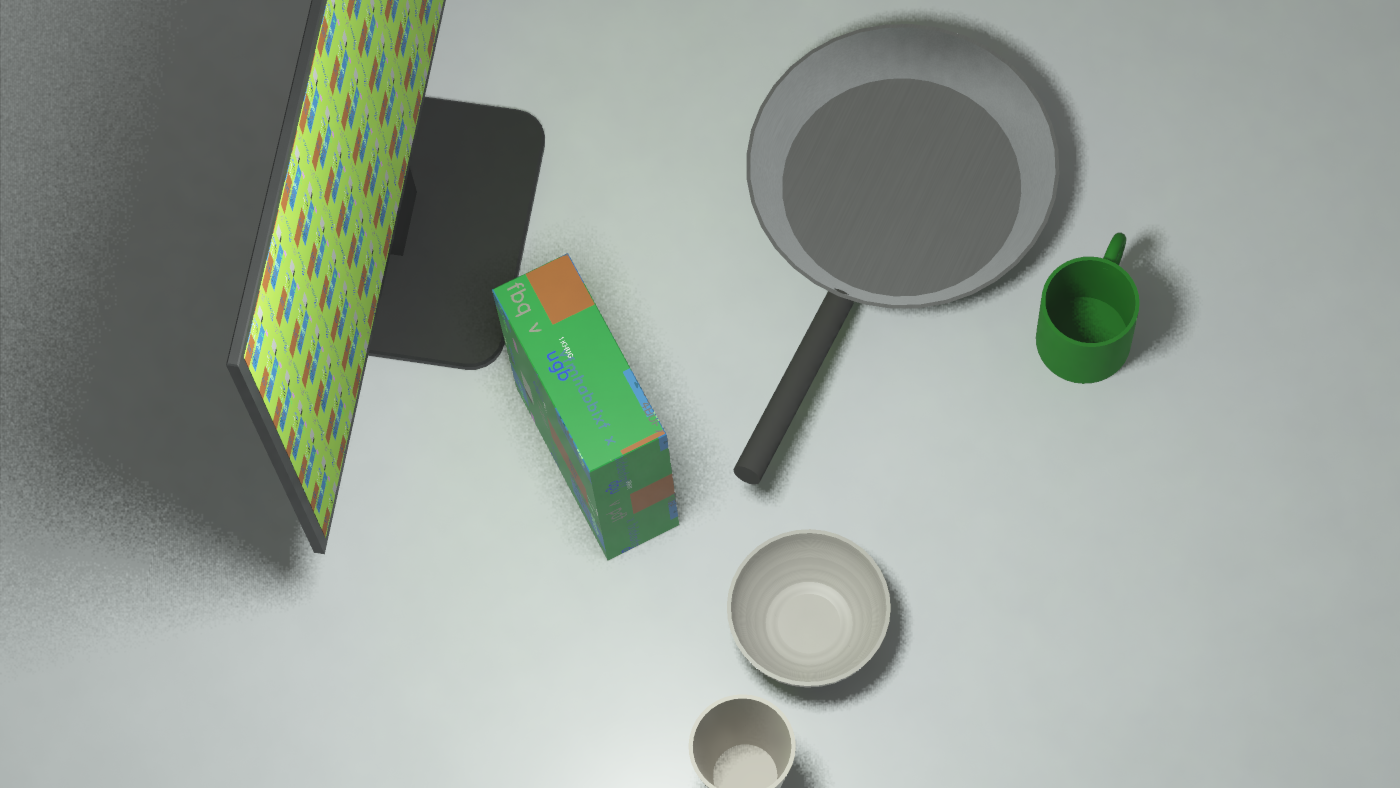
Q: I'd like the distance from the camera to the mug seen at (1088, 316).
A: ~2.58 metres
Q: Give me the depth of the bowl seen at (808, 608).
A: ~2.50 metres
Q: Let me know the depth of the spot at (109, 618).
A: ~2.53 metres
Q: Now find how far the monitor seen at (373, 237) is from the pan seen at (894, 183).
A: ~0.43 metres
Q: Give the depth of the pan seen at (894, 183) relative to the camera.
A: ~2.62 metres
Q: Looking at this photo, what's the depth of the monitor seen at (373, 237)?
A: ~2.44 metres
Q: What is the distance between the camera and the spot at (514, 127)?
A: ~2.65 metres
